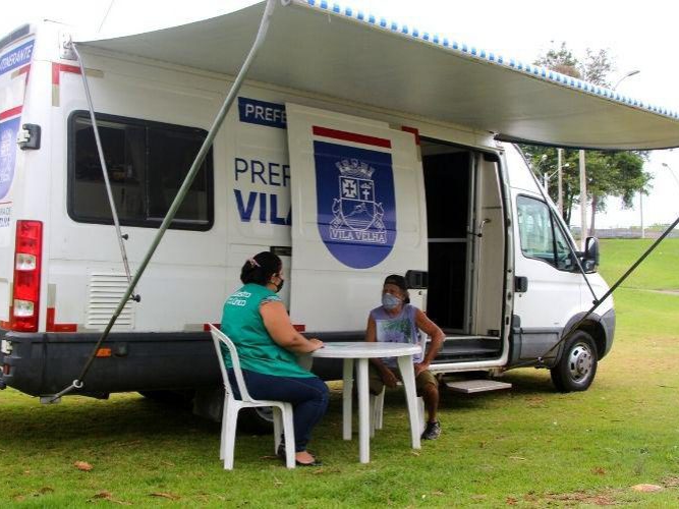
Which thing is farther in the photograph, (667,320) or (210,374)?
(667,320)

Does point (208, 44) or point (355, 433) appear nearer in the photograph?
point (208, 44)

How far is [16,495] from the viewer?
170 inches

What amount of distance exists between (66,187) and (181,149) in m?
0.84

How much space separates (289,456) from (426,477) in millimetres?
848

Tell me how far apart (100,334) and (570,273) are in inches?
198

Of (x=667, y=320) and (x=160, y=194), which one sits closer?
(x=160, y=194)

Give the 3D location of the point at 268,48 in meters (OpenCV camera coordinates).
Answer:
(-0.43, -1.24, 4.93)

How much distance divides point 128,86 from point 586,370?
567cm

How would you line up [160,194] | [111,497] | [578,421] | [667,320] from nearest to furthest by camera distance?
1. [111,497]
2. [160,194]
3. [578,421]
4. [667,320]

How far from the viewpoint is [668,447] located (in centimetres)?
579

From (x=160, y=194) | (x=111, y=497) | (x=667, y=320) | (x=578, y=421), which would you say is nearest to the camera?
(x=111, y=497)

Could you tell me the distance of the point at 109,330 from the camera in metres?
4.77

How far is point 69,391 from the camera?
4870 millimetres

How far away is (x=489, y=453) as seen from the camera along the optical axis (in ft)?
18.4

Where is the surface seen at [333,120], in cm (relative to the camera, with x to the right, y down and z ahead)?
(-5, -102, 628)

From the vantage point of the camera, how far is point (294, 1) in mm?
3749

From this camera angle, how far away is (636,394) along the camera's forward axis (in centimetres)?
831

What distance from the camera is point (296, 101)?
20.1ft

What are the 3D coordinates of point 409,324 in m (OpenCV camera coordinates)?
(0.52, 0.51, 6.05)

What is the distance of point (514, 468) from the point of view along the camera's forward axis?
5114mm

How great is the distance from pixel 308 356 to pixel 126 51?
2.26 metres

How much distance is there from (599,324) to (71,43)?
605cm
